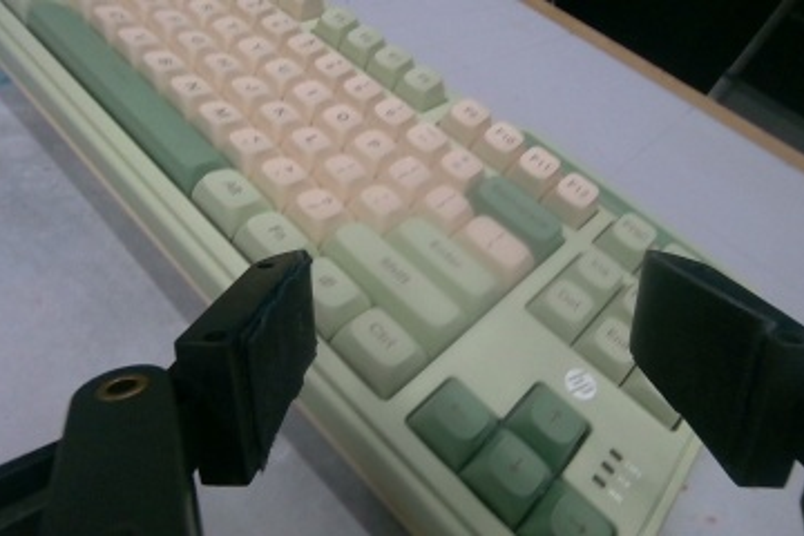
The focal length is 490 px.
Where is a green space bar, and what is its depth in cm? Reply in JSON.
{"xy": [155, 123], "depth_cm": 16.7}
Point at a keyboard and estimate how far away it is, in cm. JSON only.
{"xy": [269, 130], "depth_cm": 18.2}
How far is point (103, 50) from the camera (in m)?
0.19
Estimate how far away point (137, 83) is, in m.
0.18
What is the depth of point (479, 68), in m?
0.33
